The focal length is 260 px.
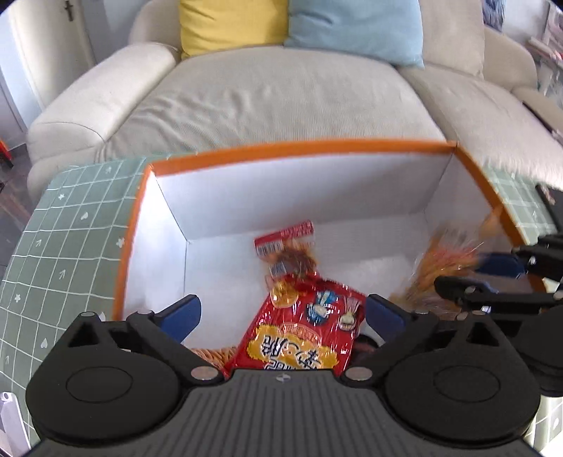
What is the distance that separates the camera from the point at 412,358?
61 millimetres

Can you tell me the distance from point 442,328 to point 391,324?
0.027 metres

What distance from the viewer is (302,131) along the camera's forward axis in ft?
1.357

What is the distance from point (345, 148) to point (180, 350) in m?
0.195

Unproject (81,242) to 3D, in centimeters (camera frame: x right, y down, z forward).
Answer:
(-27.7, 1.0, 28.4)

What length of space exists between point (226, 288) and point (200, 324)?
45 mm

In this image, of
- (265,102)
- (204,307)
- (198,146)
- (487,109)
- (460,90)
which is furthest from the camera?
(460,90)

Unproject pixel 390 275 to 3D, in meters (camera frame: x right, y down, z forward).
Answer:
(0.112, 0.042, 0.257)

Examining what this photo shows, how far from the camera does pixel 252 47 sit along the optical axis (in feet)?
2.227

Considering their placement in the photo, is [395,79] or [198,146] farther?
[395,79]

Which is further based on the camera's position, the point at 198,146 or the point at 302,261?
the point at 198,146

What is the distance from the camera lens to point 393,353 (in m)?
0.067

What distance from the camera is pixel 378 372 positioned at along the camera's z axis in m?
0.060

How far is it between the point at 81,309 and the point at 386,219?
1.245ft

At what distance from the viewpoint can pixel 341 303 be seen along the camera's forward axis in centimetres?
20.6

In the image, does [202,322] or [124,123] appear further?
[124,123]

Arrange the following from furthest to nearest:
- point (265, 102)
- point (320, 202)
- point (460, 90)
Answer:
point (460, 90) > point (265, 102) > point (320, 202)

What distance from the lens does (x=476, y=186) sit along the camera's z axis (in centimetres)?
19.7

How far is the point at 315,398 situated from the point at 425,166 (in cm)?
25.3

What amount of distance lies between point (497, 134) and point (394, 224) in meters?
0.477

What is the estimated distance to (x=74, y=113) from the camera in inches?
16.61

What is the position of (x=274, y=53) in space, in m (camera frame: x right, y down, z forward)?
(-0.023, -0.520, 0.623)

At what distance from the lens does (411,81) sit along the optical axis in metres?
0.579
